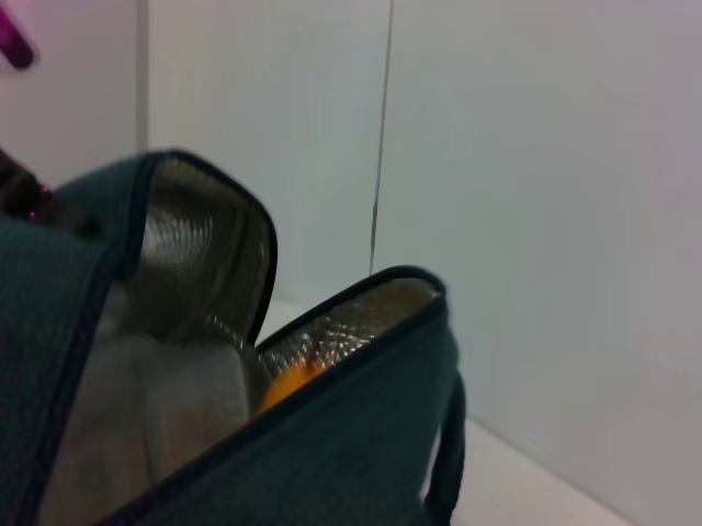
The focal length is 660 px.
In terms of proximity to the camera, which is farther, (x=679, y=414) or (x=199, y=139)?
(x=199, y=139)

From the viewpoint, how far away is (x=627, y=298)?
38.3 centimetres

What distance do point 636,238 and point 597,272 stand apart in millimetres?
34

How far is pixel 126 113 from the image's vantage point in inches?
49.34

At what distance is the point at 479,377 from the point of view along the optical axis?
0.494m

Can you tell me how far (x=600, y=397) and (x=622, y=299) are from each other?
0.214 feet

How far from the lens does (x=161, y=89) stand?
106.0cm

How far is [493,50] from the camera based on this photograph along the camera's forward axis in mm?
440

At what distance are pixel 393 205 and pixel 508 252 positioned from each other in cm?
13.0

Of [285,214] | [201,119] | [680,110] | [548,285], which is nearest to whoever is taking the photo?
[680,110]

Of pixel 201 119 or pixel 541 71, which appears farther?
pixel 201 119

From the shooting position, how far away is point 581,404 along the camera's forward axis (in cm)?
42.1

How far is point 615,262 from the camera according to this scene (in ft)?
1.266

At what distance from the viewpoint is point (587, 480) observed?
426 mm

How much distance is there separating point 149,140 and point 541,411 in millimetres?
909

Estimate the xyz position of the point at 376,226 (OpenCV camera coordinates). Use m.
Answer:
(0.016, -0.034, 0.575)

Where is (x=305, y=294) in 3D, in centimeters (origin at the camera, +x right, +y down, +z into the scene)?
(-5.6, 3.1, 69.9)
